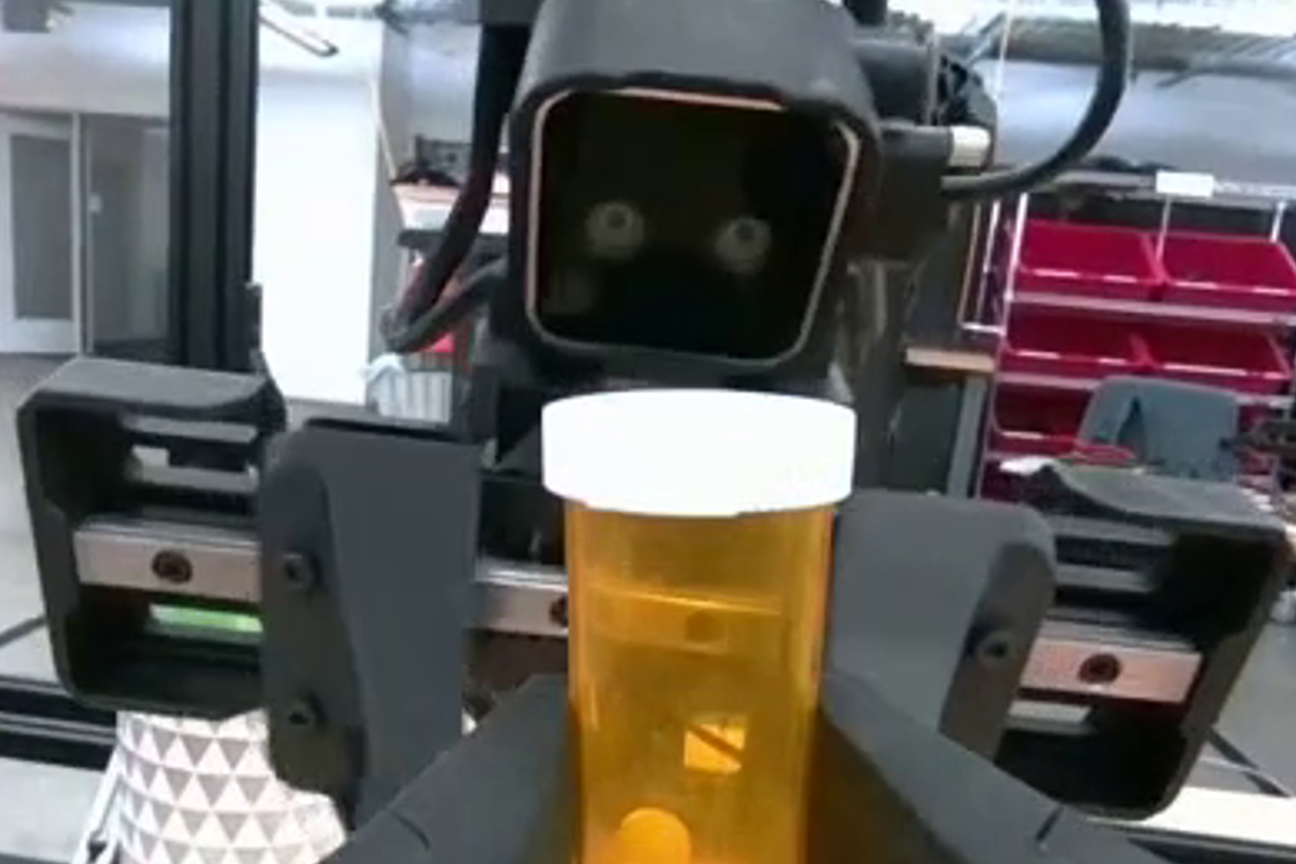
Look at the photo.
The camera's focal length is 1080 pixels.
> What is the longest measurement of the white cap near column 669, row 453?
2.5 cm
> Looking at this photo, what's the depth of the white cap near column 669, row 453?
8.5 cm
